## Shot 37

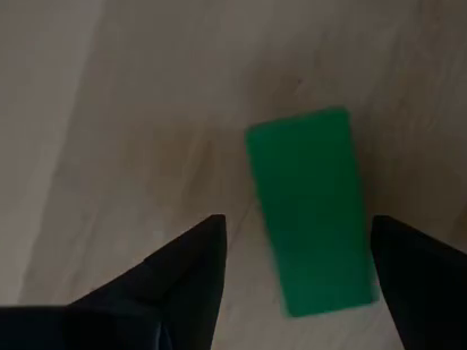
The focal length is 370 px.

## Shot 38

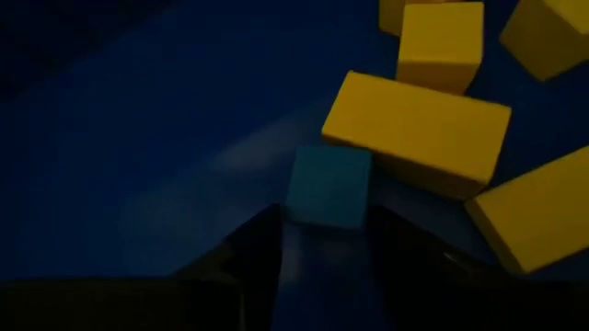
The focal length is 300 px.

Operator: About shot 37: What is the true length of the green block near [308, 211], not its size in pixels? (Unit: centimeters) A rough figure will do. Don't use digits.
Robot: Six centimetres.
